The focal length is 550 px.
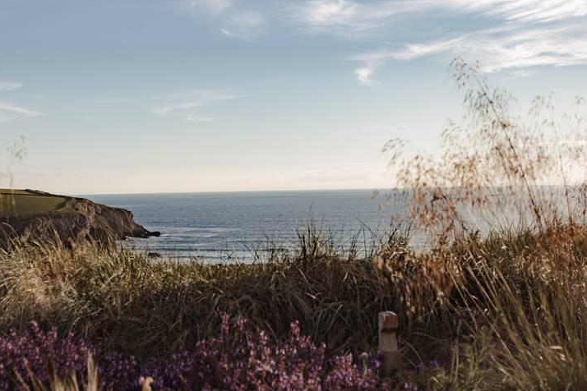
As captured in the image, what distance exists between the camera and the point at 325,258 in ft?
15.8

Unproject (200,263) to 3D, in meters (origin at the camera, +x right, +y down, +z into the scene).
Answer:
(-0.92, 0.67, 5.34)

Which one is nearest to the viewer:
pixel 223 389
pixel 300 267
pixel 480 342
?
pixel 223 389

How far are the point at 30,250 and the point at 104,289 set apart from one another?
1.79 metres

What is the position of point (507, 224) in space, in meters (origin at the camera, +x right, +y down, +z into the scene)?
(2.20, 0.30, 5.74)

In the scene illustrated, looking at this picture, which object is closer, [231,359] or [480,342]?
[231,359]

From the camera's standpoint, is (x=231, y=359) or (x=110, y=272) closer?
(x=231, y=359)

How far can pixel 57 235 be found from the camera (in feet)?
20.1

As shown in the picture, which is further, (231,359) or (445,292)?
(445,292)

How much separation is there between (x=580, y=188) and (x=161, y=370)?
5.04 m

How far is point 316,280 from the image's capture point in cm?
468

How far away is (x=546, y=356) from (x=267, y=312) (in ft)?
6.93

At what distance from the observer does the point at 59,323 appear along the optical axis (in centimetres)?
423

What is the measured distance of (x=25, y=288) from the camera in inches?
181

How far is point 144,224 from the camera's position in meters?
56.6

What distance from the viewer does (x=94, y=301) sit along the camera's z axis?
4577 mm

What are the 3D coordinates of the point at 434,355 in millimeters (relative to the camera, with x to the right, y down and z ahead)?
(1025, 1169, 4050)

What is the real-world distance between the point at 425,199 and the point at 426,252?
431 mm

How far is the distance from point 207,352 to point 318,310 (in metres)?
1.66

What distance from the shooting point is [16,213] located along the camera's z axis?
8670 millimetres

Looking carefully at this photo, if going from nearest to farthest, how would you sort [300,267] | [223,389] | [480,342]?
[223,389]
[480,342]
[300,267]

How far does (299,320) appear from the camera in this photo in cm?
433

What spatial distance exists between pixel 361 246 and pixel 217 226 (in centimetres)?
4310
